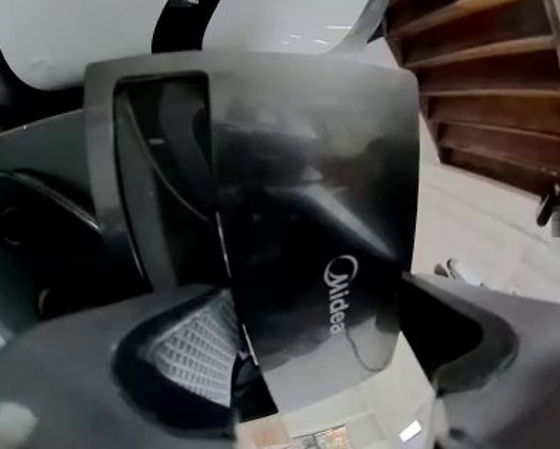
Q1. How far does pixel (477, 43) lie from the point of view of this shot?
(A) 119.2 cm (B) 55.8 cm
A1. (B)

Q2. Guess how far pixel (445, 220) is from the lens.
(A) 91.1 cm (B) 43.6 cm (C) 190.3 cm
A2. (C)

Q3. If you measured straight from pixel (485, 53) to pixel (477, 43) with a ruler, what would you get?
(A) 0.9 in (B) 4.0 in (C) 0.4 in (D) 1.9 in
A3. (B)

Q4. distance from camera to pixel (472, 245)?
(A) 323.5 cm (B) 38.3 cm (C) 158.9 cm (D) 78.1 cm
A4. (C)

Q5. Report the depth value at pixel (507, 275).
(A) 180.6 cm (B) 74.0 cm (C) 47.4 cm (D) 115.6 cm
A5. (D)

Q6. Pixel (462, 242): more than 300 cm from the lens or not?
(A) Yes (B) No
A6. (B)

